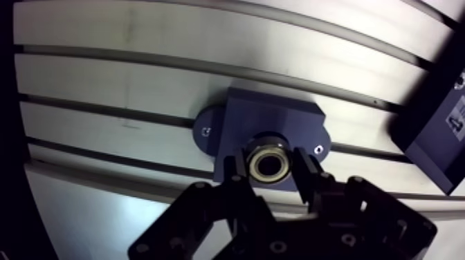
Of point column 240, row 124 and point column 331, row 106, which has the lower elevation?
point column 331, row 106
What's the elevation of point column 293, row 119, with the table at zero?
~2.5 cm
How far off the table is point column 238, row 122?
~2.5 cm
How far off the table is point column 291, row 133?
~2.5 cm
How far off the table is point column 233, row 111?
~2.5 cm
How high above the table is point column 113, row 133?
~0.0 cm
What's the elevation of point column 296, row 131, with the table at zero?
~2.5 cm
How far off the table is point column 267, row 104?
~2.4 cm
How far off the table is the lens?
~19.8 cm
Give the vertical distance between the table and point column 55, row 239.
~1.6 cm
